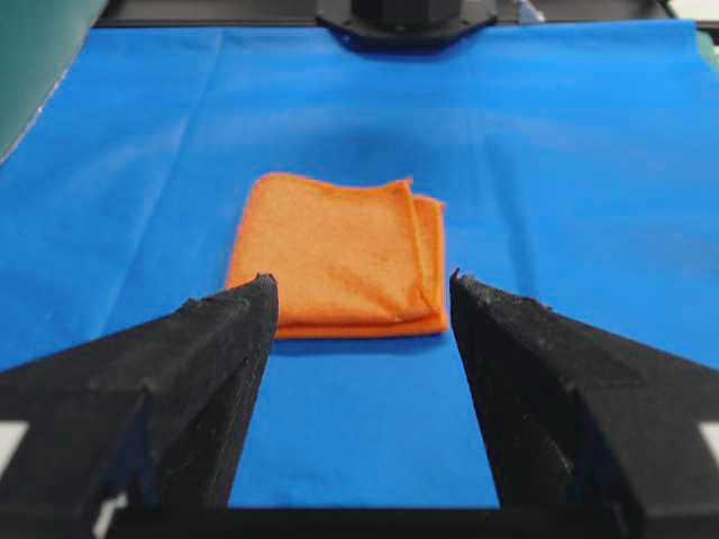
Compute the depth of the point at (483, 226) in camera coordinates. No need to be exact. Estimated at 54cm.
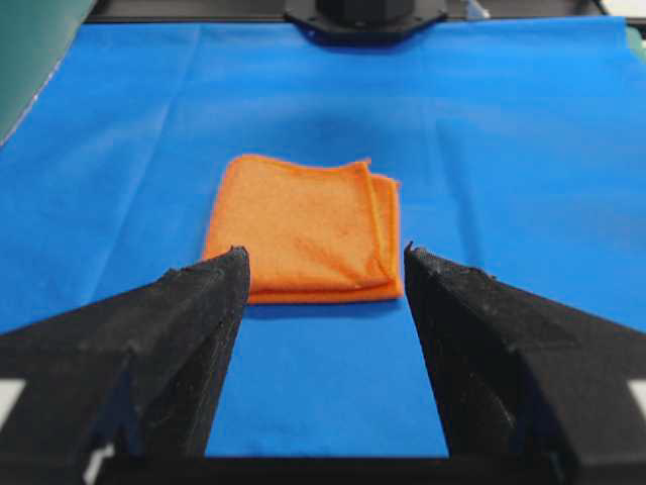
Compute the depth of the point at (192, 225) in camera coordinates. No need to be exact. Estimated at 53cm.
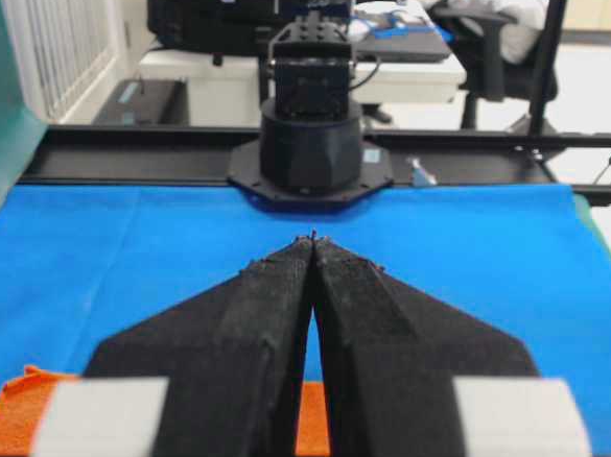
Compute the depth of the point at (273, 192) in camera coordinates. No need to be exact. Estimated at 77cm.
